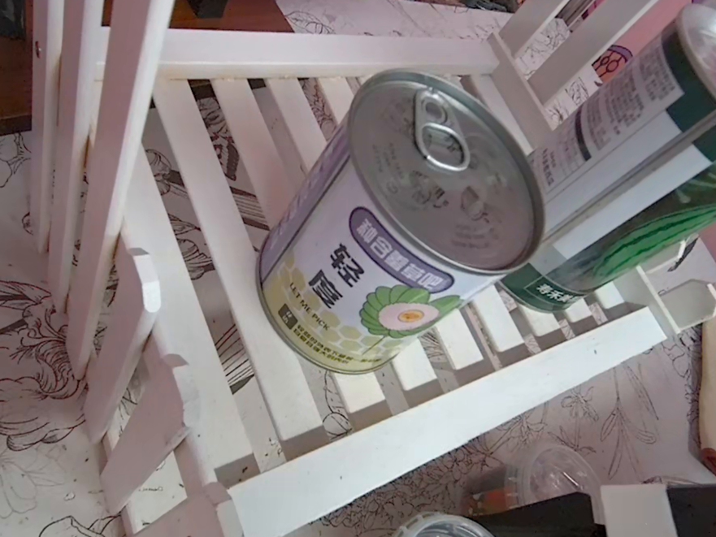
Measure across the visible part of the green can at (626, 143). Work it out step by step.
Real span: about 6.8 cm
Edges: (597, 91), (681, 239)
Span in the image = sqrt((681 - 597)^2 + (239 - 91)^2) = 170 px
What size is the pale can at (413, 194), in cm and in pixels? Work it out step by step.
Real span: about 10.8 cm
Edges: (262, 303), (505, 129)
Span in the image = sqrt((505 - 262)^2 + (303 - 129)^2) = 299 px
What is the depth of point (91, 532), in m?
0.280
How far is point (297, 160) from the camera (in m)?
0.270
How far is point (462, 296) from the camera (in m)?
0.174
